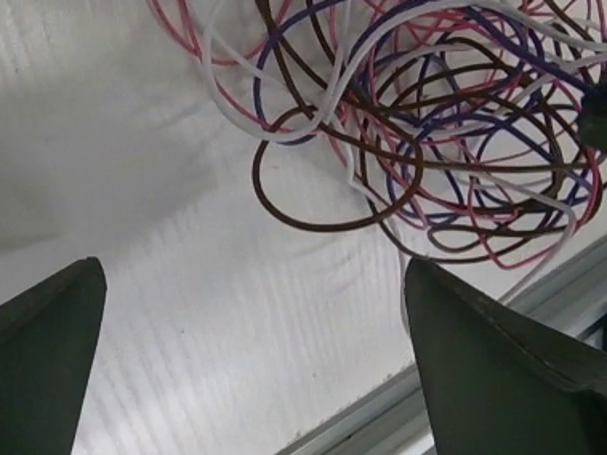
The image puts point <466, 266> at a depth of 26.1cm.
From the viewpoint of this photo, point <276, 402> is 21.7cm away.
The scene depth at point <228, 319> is 19.4cm.
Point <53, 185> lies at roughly 14.9cm from the camera.
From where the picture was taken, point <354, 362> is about 23.5cm away.
